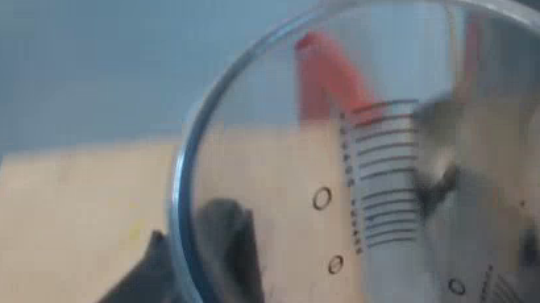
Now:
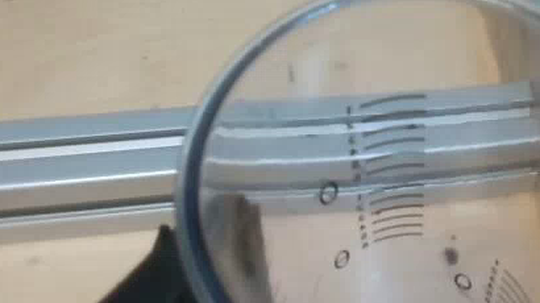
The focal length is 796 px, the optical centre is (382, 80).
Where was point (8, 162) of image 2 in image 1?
out of view
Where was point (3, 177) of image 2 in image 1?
out of view
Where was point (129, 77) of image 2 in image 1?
out of view
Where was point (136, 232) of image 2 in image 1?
out of view
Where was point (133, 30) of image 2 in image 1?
out of view
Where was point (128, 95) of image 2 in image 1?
out of view
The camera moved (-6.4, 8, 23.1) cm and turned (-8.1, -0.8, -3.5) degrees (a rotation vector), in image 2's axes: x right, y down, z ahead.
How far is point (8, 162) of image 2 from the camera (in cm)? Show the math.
In image 1: out of view, so can't triangulate
Estimated depth ≈ 25.7 cm
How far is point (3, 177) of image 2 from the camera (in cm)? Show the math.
In image 1: out of view, so can't triangulate
Estimated depth ≈ 25.3 cm
